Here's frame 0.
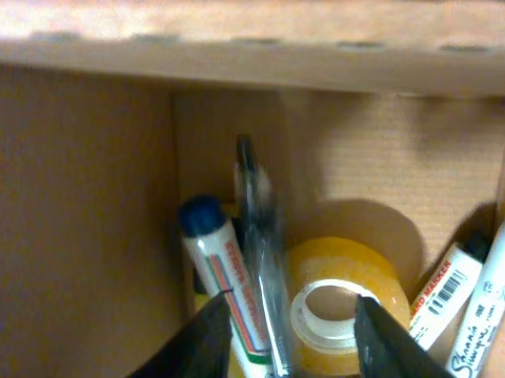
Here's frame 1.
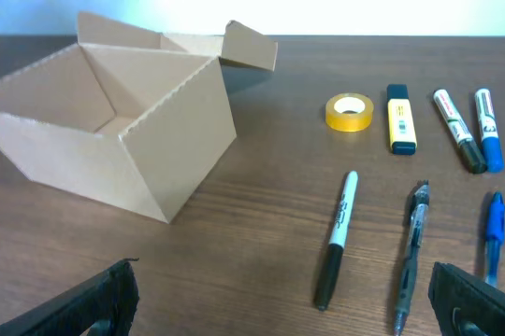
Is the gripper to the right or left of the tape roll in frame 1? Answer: left
